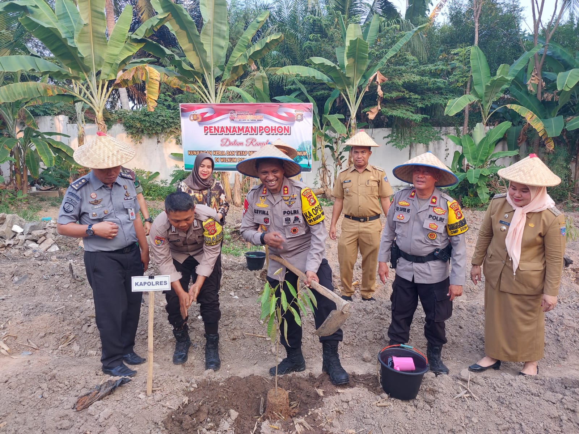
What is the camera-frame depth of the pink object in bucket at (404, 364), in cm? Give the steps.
Edge pixels: (392, 366), (415, 366)
Physical size parallel to the image plane: about 16.9 cm
Size in the image = 415 - 392 = 23 px
Focal length: about 390 px
Distance = focal length * physical size / size in the image = 390 * 16.9 / 23 = 286.6 cm
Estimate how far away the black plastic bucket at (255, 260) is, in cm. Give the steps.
Edge pixels: (244, 255), (265, 255)
Physical size parallel to the image plane: about 28.3 cm
Size in the image = 265 - 244 = 21 px
Distance = focal length * physical size / size in the image = 390 * 28.3 / 21 = 525.6 cm
